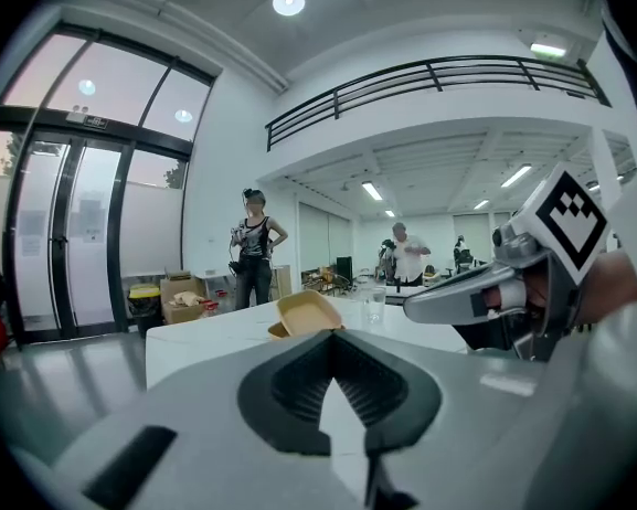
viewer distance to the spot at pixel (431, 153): 2.251m.
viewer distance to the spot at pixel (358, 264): 5.633m.
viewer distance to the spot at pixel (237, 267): 1.610m.
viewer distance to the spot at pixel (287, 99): 2.673m.
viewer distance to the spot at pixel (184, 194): 2.035m.
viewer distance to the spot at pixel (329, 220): 5.114m.
